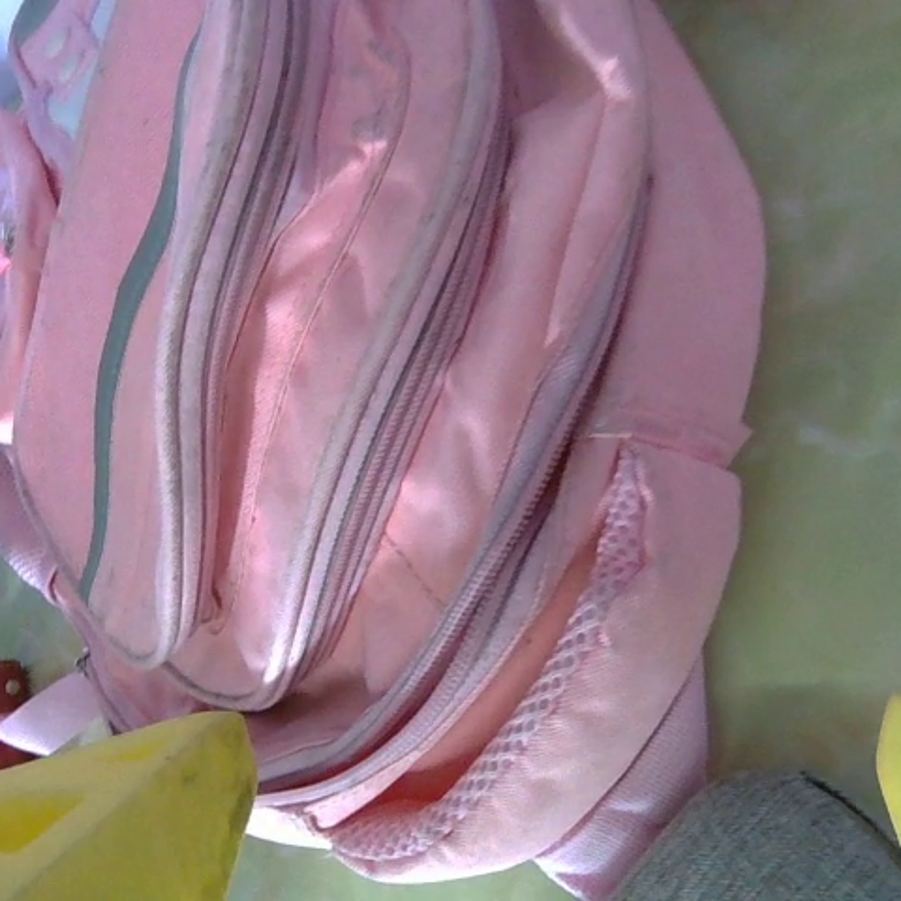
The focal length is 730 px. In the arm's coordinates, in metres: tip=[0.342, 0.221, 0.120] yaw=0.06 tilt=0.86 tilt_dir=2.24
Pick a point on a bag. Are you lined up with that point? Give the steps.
Bag: at (353, 305)
Where the gripper would land, going straight down: (802, 679)
Error right in the image ≈ -0.071 m
Error up in the image ≈ 0.088 m
Image right, in the arm's axes = (cos(yaw), sin(yaw)) = (cos(0.06), sin(0.06)) = (0.998, 0.060)
Image up, in the arm's axes = (-sin(yaw), cos(yaw)) = (-0.060, 0.998)
Move = error right * image right + error up * image up = -0.071 * (0.998, 0.060) + 0.088 * (-0.060, 0.998) = (-0.076, 0.084) m
Target = tip + move = (0.342, 0.221) + (-0.076, 0.084) = (0.266, 0.305) m
Length of the move = sqrt((-0.076)^2 + 0.084^2) = 0.113 m
Lined up (within 0.02 m)? 0.113 >= 0.02, so no
